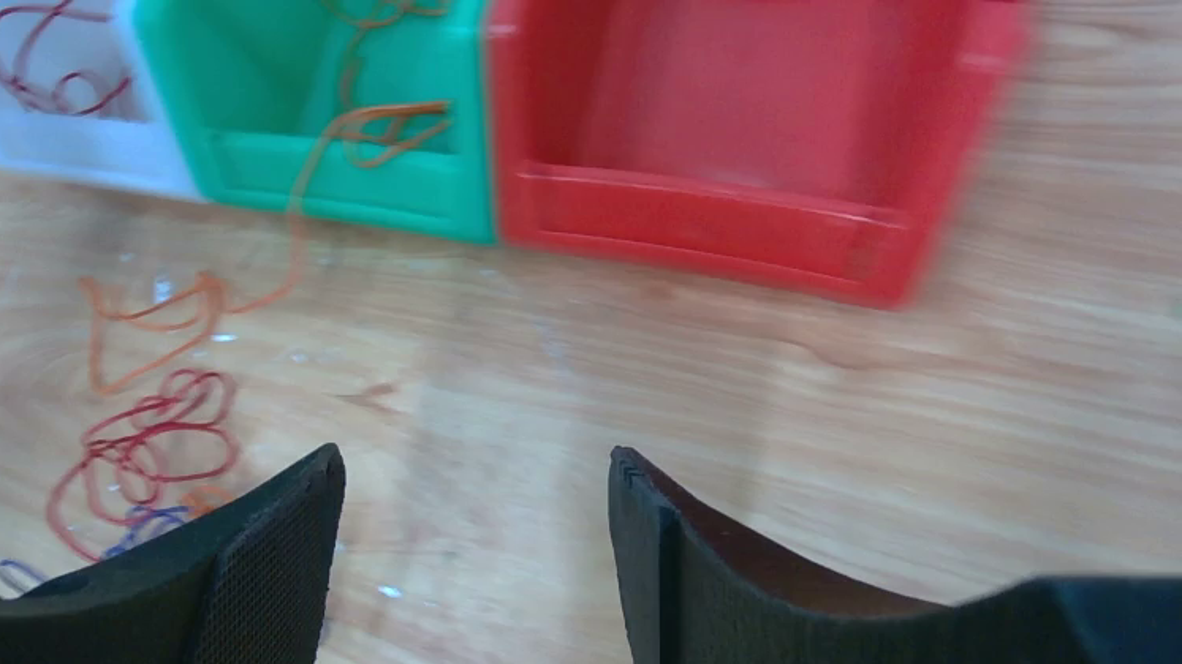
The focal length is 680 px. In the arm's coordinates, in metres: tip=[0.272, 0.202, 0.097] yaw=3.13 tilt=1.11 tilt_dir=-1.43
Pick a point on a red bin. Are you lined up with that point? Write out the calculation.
Red bin: pixel (736, 135)
Going straight down, the gripper lands at: (562, 487)
Error right in the image ≈ 0.065 m
Error up in the image ≈ 0.117 m
Image right, in the arm's axes = (cos(yaw), sin(yaw)) = (cos(3.13), sin(3.13)) = (-1.000, 0.012)
Image up, in the arm's axes = (-sin(yaw), cos(yaw)) = (-0.012, -1.000)
Move = error right · image right + error up · image up = 0.065 · (-1.000, 0.012) + 0.117 · (-0.012, -1.000) = (-0.066, -0.116) m
Target = tip + move = (0.272, 0.202) + (-0.066, -0.116) = (0.206, 0.086) m
Distance to move = √((-0.066)² + (-0.116)²) = 0.133 m
Lined up (within 0.02 m)? 0.133 ≥ 0.02, so no
